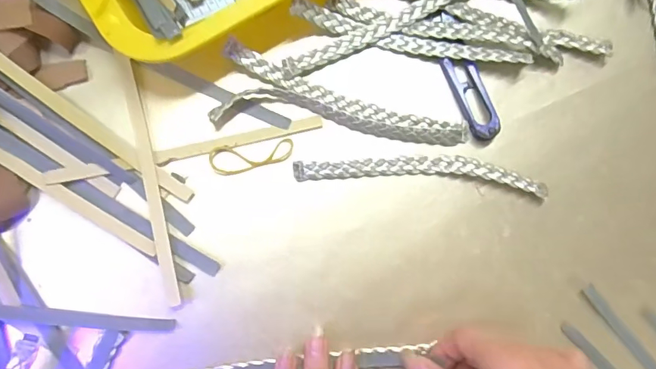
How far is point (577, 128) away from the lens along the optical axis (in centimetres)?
32.8

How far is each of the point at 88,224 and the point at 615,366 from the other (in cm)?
35.3

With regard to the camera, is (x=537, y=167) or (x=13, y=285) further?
(x=537, y=167)

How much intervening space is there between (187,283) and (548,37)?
0.30m

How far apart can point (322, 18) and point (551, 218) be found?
0.21 metres

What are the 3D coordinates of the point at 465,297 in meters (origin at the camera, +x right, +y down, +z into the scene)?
(0.091, 0.075, 0.304)

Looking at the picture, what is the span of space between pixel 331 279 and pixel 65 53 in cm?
22.4

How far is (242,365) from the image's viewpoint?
28.2cm

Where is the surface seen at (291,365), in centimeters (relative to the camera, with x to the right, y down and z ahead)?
(-2.2, 10.9, 27.6)

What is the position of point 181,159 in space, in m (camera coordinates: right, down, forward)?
(-0.094, -0.016, 0.296)

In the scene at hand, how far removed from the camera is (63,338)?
27.4 centimetres

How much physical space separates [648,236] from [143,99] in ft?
1.17

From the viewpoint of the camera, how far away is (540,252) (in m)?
0.31

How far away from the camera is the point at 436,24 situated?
32.2 cm

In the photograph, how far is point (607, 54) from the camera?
1.077 ft

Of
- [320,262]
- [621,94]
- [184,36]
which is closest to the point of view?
[184,36]

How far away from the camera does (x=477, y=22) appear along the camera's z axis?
32.4 centimetres

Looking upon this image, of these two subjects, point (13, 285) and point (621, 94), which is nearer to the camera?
point (13, 285)

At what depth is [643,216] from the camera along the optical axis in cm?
32.2

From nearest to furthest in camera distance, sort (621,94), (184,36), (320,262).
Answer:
(184,36)
(320,262)
(621,94)

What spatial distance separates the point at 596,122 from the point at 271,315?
26.4 cm

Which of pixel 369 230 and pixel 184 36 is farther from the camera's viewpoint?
pixel 369 230

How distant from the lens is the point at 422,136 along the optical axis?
308mm
